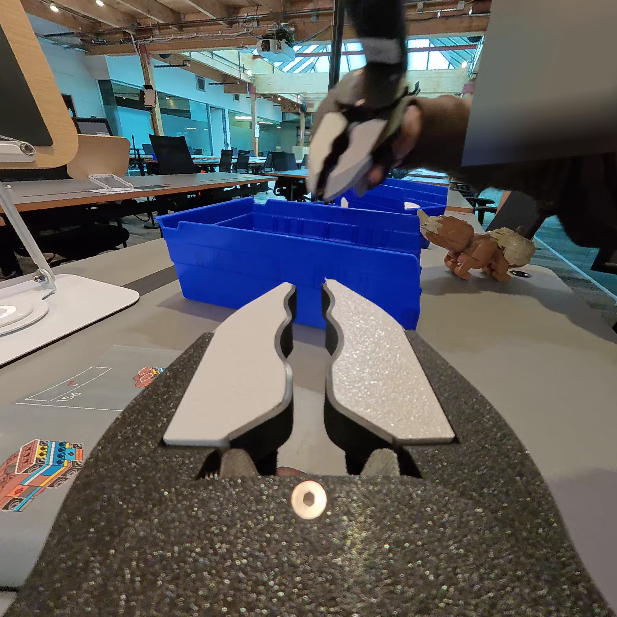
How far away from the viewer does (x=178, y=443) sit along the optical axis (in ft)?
0.209

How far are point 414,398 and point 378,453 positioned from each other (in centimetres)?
1.9

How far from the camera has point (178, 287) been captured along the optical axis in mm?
400

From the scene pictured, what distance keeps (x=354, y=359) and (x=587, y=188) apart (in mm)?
471

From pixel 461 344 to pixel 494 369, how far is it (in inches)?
1.69

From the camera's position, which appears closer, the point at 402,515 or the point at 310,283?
the point at 402,515

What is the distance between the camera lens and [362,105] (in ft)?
0.919

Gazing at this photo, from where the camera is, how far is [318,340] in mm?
304

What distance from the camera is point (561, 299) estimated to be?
42.8 cm

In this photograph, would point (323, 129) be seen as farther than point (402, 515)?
Yes

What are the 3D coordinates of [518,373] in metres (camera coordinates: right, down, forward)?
(0.200, 0.062, 0.270)

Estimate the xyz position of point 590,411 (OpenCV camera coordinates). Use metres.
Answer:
(0.232, 0.084, 0.233)

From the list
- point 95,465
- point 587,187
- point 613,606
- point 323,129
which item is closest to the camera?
point 95,465

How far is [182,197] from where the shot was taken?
2.040 metres

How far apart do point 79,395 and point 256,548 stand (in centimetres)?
21.8

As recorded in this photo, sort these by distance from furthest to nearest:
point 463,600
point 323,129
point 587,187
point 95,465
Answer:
point 587,187, point 323,129, point 95,465, point 463,600

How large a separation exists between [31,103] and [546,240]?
5283mm

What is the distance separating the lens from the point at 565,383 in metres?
0.261

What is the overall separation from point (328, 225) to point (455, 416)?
0.436m

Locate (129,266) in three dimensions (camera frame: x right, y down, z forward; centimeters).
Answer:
(-28.3, -6.7, 45.3)

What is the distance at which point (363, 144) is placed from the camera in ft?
0.893

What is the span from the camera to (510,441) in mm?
63

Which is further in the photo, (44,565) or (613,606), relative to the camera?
(613,606)
